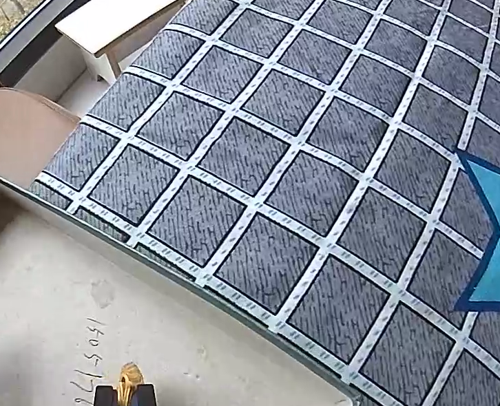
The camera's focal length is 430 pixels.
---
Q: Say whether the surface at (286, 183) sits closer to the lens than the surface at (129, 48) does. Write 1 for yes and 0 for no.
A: 1
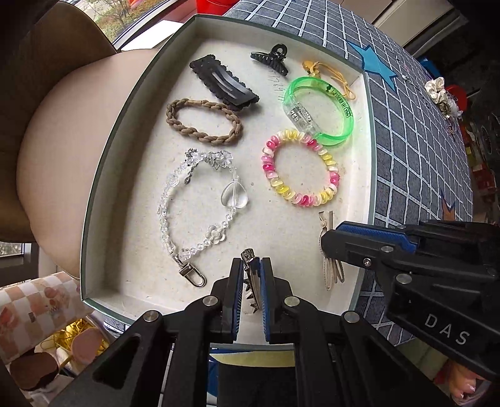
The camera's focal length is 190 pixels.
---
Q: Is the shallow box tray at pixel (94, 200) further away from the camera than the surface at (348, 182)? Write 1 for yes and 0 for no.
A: 0
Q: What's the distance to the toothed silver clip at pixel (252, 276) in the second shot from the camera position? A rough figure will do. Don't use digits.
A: One hundred thirty-seven millimetres.
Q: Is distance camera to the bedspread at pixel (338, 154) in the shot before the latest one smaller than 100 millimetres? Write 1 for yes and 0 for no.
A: 0
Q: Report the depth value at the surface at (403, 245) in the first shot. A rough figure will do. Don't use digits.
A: One hundred ninety-six millimetres.
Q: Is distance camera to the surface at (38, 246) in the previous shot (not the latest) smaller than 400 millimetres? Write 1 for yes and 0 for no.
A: 1
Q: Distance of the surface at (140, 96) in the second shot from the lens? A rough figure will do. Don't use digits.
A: One hundred sixteen millimetres.
